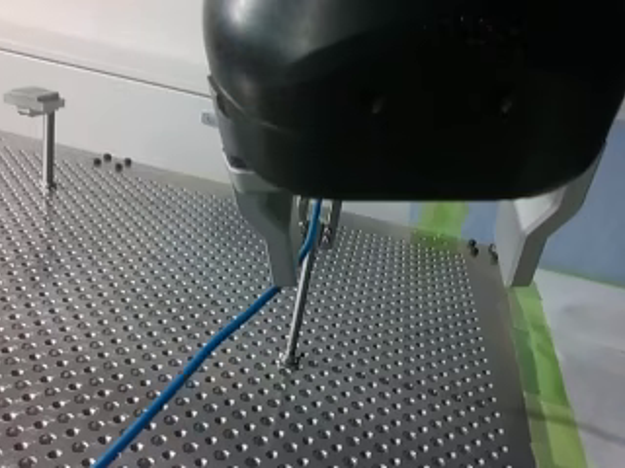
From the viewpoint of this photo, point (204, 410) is 406 mm away.
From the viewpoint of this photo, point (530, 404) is 480 mm away.
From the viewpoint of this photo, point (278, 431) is 400 mm away.
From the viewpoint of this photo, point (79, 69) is 1317 mm away.
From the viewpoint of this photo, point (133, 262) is 589 mm away.
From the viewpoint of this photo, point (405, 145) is 86 mm away.
